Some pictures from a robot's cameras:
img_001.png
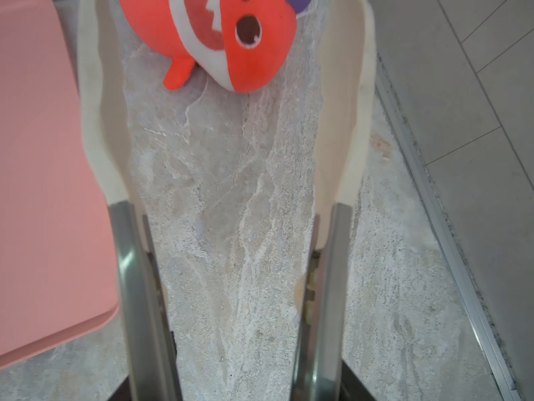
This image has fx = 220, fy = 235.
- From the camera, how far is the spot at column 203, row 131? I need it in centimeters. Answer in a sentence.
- It's roughly 25.9cm from the lens.
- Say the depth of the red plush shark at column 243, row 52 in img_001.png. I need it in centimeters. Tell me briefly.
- Estimated at 21.7cm.
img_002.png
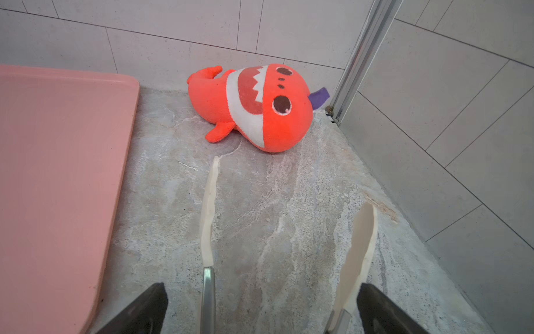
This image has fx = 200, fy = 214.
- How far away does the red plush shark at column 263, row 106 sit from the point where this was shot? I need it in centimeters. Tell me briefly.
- Approximately 24.6cm.
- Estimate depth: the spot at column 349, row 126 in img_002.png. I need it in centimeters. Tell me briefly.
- Roughly 46.6cm from the viewpoint.
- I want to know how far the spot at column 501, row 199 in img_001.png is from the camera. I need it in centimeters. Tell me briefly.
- 28.6cm, roughly.
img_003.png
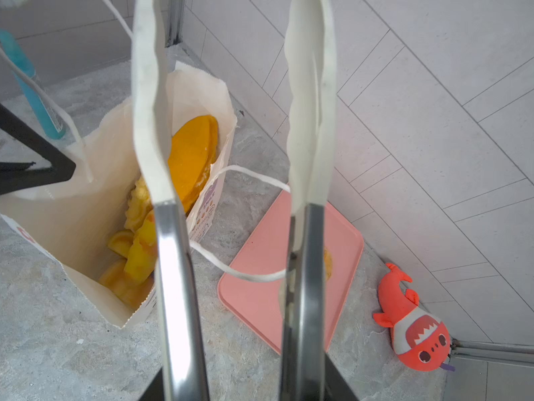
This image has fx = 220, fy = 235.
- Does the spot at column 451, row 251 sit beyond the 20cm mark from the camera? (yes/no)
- yes
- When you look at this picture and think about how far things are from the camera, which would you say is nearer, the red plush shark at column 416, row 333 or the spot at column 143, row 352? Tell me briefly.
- Closer: the spot at column 143, row 352
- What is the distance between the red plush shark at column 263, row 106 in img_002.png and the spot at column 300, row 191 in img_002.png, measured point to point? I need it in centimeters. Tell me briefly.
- About 11.1cm.
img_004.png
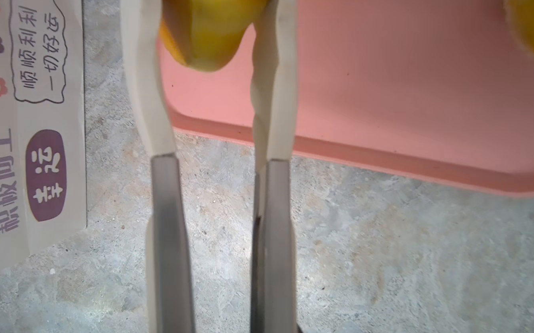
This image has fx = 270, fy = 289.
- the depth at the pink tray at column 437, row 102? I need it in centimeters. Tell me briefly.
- Close to 17.9cm.
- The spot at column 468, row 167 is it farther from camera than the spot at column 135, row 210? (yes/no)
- no
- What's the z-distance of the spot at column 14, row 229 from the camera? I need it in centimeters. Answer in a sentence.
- That's 17.4cm.
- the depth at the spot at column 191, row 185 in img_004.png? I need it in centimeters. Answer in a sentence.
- That's 21.8cm.
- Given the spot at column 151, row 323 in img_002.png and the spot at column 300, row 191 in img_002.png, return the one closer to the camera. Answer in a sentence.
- That's the spot at column 151, row 323 in img_002.png.
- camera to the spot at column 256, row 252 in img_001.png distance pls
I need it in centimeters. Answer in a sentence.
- That's 23.4cm.
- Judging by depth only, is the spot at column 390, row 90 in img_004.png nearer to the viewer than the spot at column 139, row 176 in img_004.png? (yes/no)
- yes
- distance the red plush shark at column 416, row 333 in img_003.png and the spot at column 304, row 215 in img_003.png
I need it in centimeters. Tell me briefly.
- Roughly 61.1cm in a straight line.
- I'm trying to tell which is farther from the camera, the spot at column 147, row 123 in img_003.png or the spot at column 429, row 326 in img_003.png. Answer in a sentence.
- The spot at column 429, row 326 in img_003.png, it's more distant.
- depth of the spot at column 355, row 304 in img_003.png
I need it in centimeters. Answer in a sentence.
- I'd say 56.5cm.
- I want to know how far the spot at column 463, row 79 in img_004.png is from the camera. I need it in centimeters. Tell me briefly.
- Looks like 17.5cm.
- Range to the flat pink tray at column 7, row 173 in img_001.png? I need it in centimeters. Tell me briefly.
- 20.3cm.
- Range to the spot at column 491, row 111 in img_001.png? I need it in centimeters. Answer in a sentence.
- The spot at column 491, row 111 in img_001.png sits about 28.1cm away.
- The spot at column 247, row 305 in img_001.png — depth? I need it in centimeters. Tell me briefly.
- Depth: 21.9cm.
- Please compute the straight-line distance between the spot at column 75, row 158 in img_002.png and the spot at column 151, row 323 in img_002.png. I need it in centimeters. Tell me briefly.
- Straight line: 21.9cm.
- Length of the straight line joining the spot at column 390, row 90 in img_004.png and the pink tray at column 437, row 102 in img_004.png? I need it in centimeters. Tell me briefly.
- Best guess: 2.7cm.
